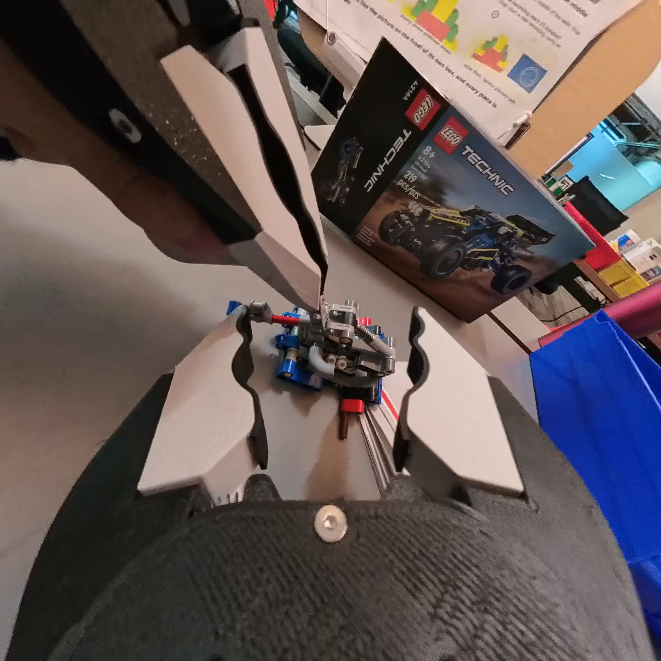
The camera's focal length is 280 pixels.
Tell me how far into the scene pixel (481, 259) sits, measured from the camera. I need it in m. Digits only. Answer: 0.293
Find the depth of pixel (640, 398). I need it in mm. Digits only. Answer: 250
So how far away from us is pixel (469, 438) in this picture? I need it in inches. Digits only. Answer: 2.7
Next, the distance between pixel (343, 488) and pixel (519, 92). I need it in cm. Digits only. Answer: 41.9
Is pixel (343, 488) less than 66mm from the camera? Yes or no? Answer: No
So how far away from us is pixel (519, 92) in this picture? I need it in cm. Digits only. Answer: 29.6
